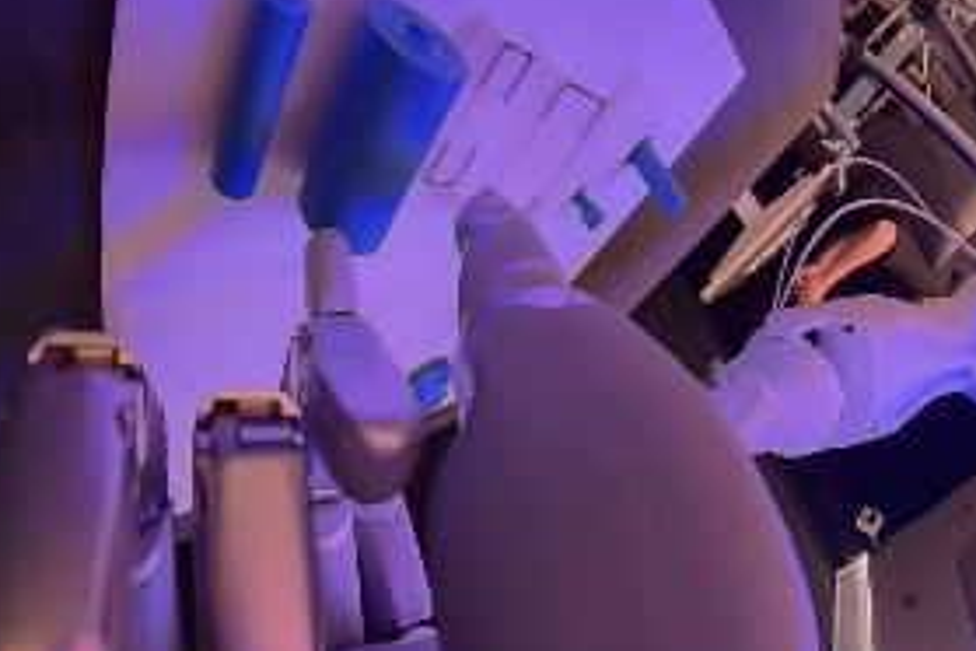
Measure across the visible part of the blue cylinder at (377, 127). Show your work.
Real span: about 2.8 cm
Edge pixels: (330, 110), (428, 146)
Span in pixels = sqrt((428 - 330)^2 + (146 - 110)^2) = 104 px
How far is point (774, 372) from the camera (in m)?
0.359
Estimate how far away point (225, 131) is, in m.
0.111
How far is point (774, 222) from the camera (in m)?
1.378
